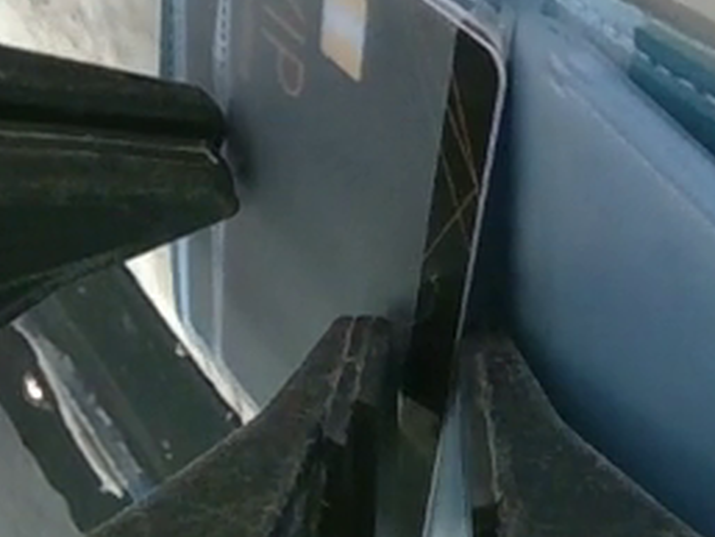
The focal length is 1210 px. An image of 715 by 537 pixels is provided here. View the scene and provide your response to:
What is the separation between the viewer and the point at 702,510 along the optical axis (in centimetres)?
11.2

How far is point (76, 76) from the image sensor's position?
16.1 centimetres

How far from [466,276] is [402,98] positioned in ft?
0.070

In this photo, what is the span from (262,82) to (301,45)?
0.013 metres

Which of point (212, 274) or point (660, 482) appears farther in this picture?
point (212, 274)

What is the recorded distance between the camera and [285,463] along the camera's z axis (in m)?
0.097

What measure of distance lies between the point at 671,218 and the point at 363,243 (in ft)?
0.181

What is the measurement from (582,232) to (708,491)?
27 mm

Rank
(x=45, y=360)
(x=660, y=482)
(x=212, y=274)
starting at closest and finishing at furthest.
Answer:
1. (x=660, y=482)
2. (x=212, y=274)
3. (x=45, y=360)

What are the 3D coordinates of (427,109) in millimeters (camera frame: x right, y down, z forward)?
(8, -18, 133)

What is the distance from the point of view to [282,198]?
0.556ft

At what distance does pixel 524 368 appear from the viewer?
0.399 feet

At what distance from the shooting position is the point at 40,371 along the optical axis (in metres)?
0.342

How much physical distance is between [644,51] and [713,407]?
0.034 metres

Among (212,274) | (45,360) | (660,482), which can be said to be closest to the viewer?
(660,482)

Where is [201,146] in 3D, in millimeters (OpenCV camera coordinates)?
(-21, -17, 170)

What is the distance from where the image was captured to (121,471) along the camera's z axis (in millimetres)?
310

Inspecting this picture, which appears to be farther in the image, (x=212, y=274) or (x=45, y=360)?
(x=45, y=360)

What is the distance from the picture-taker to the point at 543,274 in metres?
0.127

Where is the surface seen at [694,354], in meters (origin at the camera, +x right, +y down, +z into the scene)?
(0.031, 0.008, 0.108)

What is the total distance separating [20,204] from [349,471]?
6.9 centimetres

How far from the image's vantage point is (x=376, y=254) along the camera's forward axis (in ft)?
0.500
